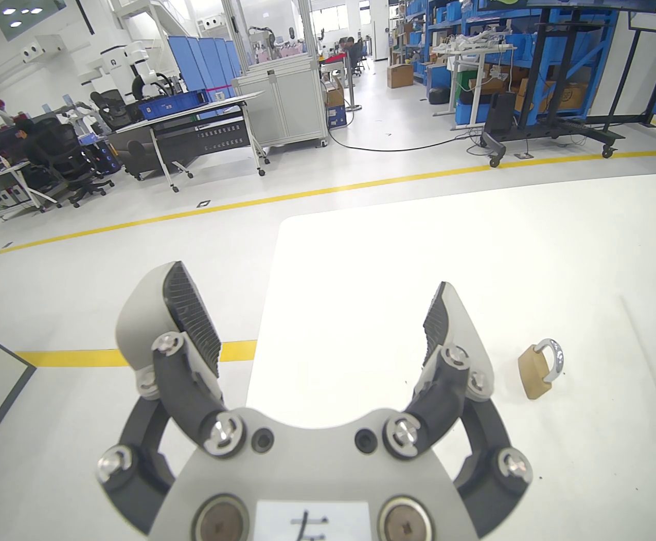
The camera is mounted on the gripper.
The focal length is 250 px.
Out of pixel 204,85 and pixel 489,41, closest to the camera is pixel 489,41.
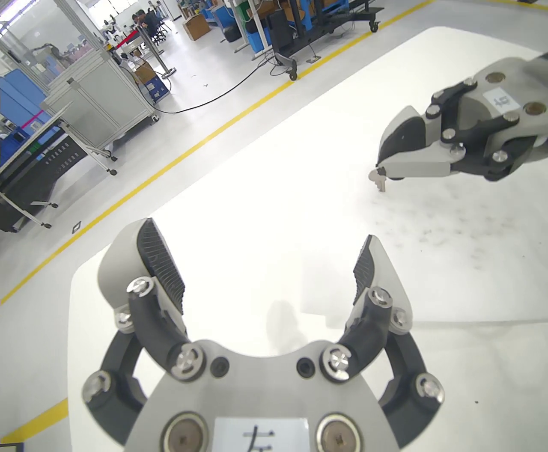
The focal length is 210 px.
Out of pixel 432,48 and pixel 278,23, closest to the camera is pixel 432,48.
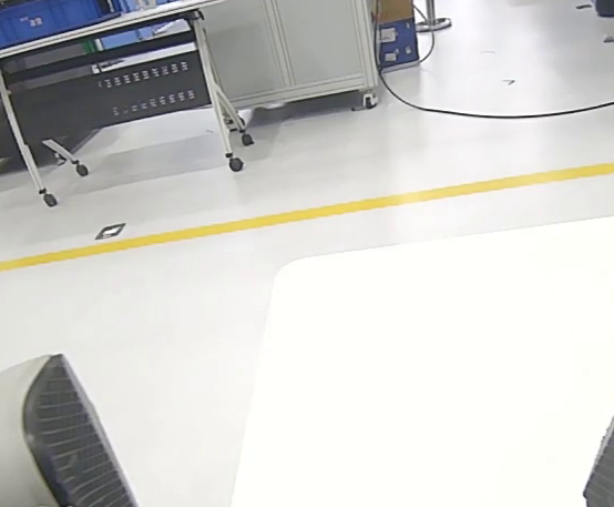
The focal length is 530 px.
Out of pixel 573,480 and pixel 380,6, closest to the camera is pixel 573,480.
